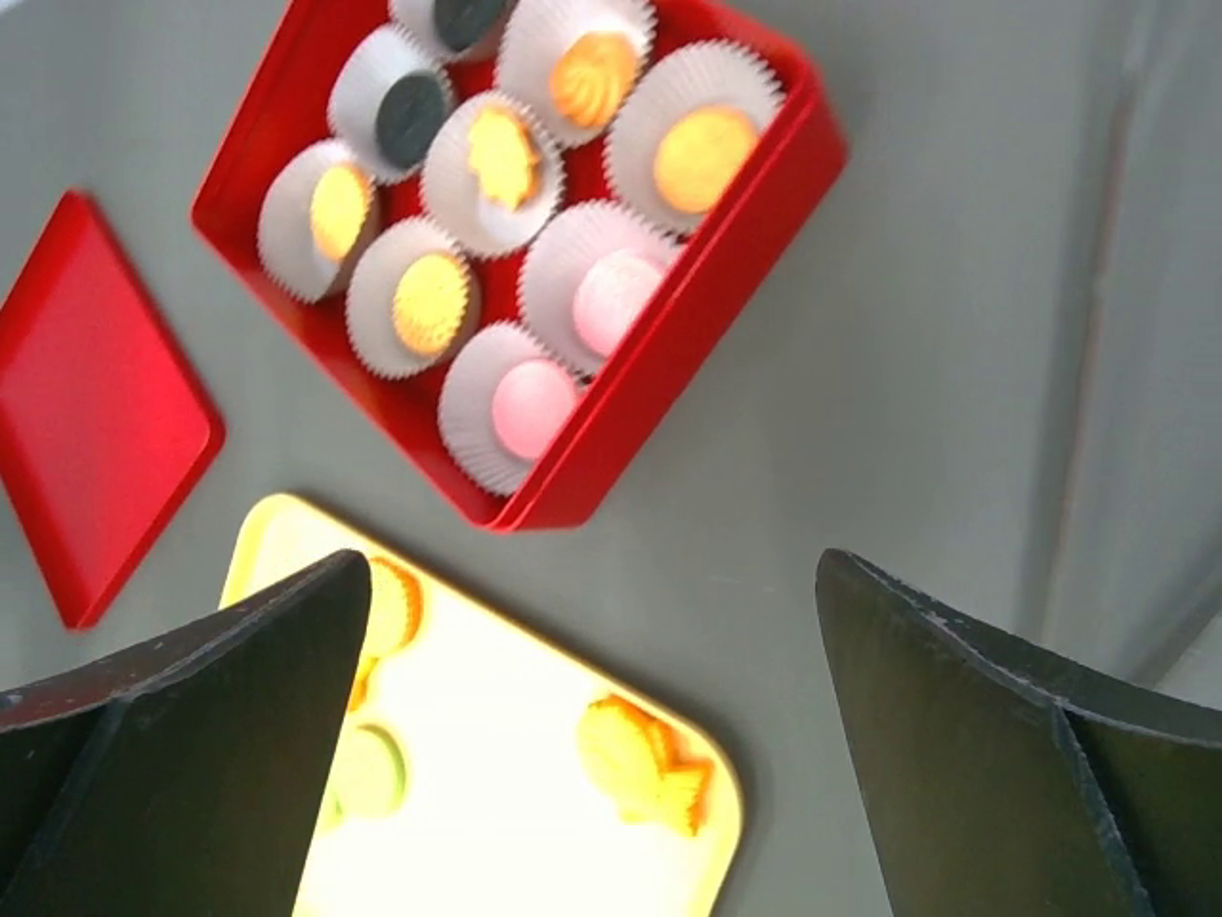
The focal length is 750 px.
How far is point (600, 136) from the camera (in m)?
0.32
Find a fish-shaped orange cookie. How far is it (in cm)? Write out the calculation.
Location: (625, 746)
Edges: (582, 714), (699, 821)
Apparent size = √((699 - 582)² + (821 - 714)²) = 159 px
Physical size ≈ 6.1 cm
Depth = focal length · physical size / apparent size = 750 · 6.1 / 159 = 28.8 cm
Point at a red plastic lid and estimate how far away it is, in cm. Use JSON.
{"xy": [111, 430], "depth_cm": 50.0}
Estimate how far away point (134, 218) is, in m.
0.50
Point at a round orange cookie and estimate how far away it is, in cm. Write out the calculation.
Location: (707, 148)
Edges: (667, 203), (732, 109)
Apparent size = √((732 - 667)² + (203 - 109)²) = 114 px
Physical size ≈ 4.3 cm
Depth = focal length · physical size / apparent size = 750 · 4.3 / 114 = 28.3 cm
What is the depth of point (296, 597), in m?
0.11
